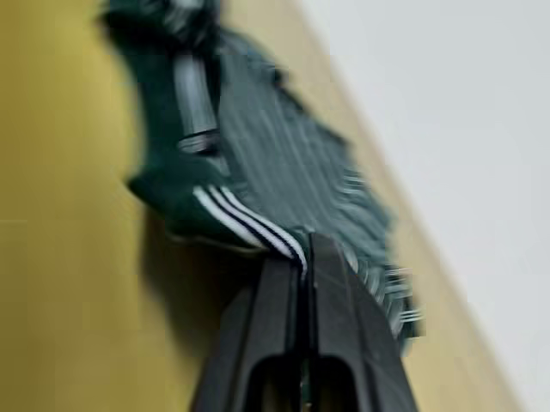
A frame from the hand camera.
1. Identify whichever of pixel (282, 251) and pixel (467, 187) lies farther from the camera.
pixel (467, 187)
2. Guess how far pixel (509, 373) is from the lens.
about 19.7 inches
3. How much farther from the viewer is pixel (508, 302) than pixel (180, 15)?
about 12.2 inches
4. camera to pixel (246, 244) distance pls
about 3.0 inches
